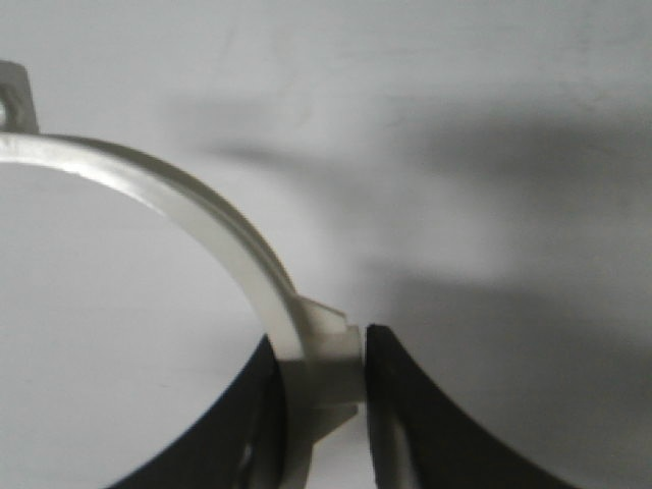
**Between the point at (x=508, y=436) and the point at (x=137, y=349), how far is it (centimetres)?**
roughly 13.6 cm

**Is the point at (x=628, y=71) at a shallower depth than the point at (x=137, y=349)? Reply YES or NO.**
YES

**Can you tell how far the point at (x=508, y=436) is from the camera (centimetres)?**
roughly 17.1 cm

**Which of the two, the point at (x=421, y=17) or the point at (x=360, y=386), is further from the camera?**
the point at (x=421, y=17)

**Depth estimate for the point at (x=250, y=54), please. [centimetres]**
roughly 17.0 cm

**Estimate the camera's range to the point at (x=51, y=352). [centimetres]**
roughly 19.4 cm

